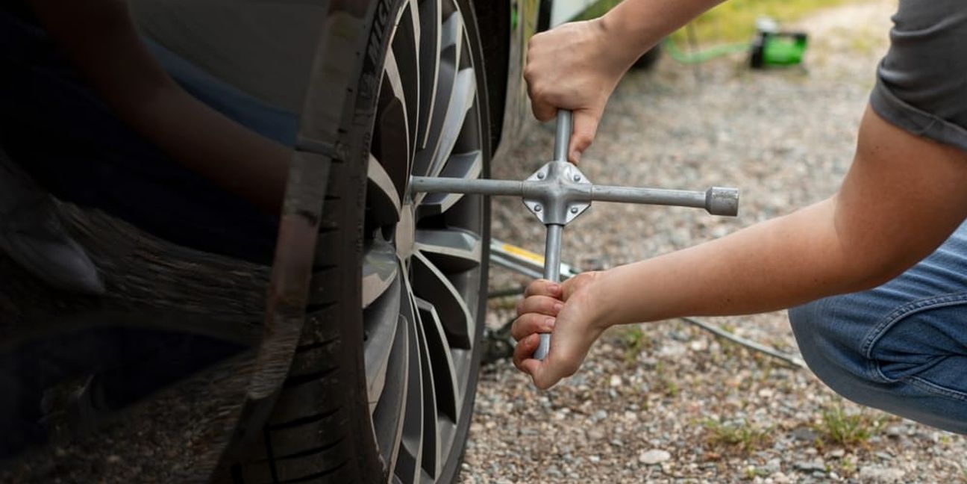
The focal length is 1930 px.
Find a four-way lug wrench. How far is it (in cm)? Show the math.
Position in the image: (572, 198)
Edges: (410, 192), (738, 203)
Apparent size = sqrt((738 - 410)^2 + (203 - 192)^2) = 328 px
Real size ≈ 34.0 cm
Depth = focal length * real size / apparent size = 1930 * 34.0 / 328 = 200.1 cm
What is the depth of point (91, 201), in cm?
160.9
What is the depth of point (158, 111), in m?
1.60
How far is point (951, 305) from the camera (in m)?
2.00
